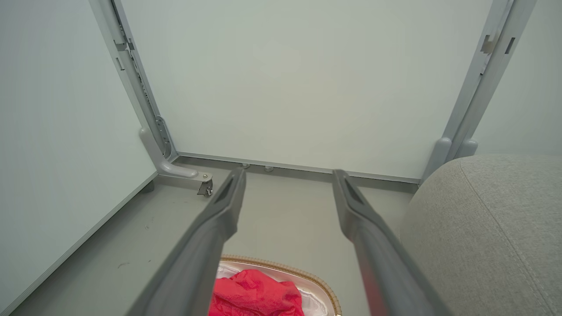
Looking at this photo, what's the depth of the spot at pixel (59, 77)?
17.0 inches
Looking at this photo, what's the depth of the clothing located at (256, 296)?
12.8 inches
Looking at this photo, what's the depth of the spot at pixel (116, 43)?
21.5 inches
